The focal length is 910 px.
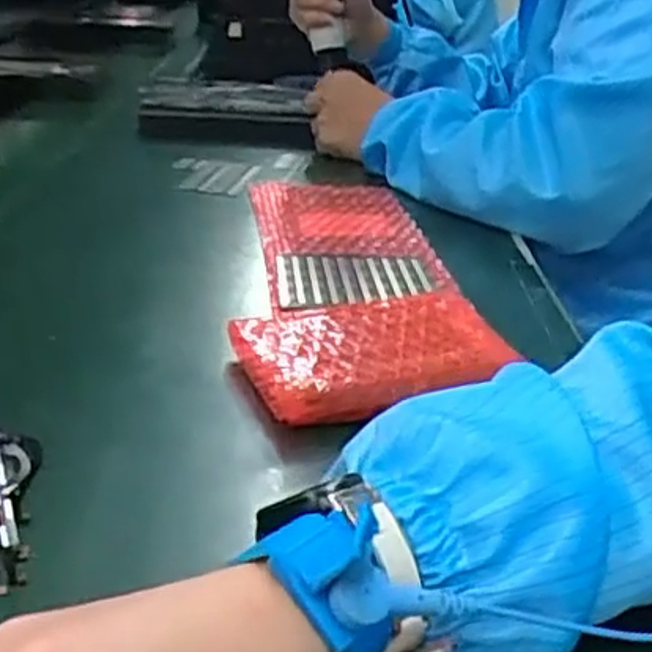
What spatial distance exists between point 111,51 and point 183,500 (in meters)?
1.349

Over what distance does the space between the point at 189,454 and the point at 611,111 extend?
39.2 centimetres

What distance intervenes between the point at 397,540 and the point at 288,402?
0.529ft

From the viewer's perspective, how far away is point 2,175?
47.54 inches

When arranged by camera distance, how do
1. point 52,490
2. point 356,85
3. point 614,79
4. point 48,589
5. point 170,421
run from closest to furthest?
point 48,589
point 52,490
point 170,421
point 614,79
point 356,85

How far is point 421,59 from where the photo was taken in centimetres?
97.0

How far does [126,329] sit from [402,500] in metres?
0.273

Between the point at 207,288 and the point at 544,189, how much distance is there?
257mm

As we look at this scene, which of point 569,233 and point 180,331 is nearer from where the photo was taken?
point 180,331

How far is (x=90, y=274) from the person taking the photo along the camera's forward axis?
0.557 meters

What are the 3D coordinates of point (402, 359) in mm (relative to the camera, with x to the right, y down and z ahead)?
(37, 16, 441)

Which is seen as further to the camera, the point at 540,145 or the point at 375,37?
the point at 375,37

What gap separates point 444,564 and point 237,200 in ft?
1.691

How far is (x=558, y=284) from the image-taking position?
0.794 meters

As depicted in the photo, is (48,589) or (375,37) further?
(375,37)

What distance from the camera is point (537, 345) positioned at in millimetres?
676

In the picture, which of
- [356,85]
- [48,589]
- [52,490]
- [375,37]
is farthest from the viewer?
[375,37]

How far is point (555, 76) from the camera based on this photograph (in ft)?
2.166

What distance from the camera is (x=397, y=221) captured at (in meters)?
0.689

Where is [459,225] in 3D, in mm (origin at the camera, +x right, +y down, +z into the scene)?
(106, -80, 718)

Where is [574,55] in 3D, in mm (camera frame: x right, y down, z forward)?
(181, -198, 655)

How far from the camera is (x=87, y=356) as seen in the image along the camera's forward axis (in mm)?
478

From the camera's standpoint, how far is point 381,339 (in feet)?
1.505
